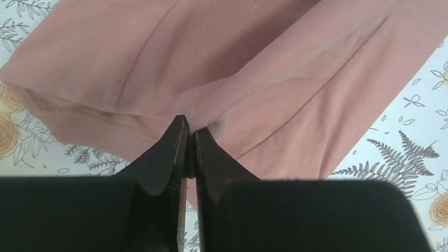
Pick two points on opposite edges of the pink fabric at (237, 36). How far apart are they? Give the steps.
Real span ≈ 30.5 cm
Opposite edges: (29, 36), (443, 36)
Apparent span = 443 − 29 = 414 px
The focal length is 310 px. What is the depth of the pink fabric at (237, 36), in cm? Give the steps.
Depth = focal length × real span / apparent span = 310 × 30.5 / 414 = 22.8 cm
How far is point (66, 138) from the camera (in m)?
0.237
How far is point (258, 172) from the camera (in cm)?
25.6
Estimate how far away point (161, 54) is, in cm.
22.4
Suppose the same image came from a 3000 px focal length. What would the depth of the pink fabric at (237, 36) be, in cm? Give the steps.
Depth = focal length × real span / apparent span = 3000 × 30.5 / 414 = 221.0 cm
